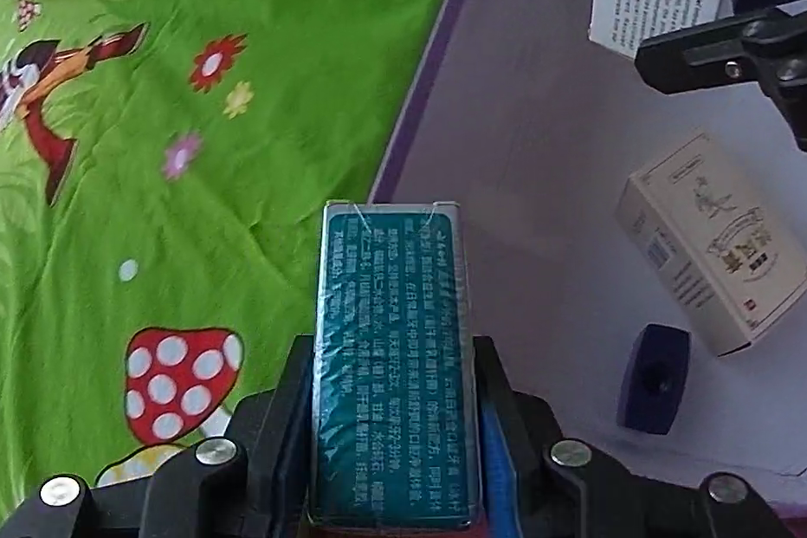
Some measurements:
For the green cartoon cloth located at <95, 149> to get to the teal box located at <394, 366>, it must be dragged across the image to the right.
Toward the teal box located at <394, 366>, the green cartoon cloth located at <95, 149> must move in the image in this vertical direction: down.
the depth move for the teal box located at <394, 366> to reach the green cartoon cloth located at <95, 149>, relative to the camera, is farther
